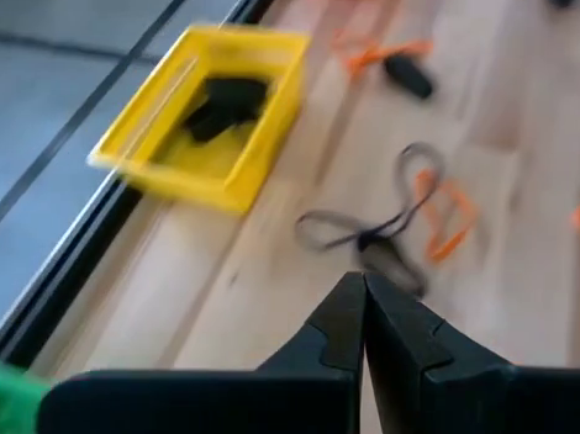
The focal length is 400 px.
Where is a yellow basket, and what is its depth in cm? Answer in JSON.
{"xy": [158, 111], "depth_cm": 31.9}
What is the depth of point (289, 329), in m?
0.253
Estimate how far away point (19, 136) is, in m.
1.685
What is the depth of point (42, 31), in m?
2.112
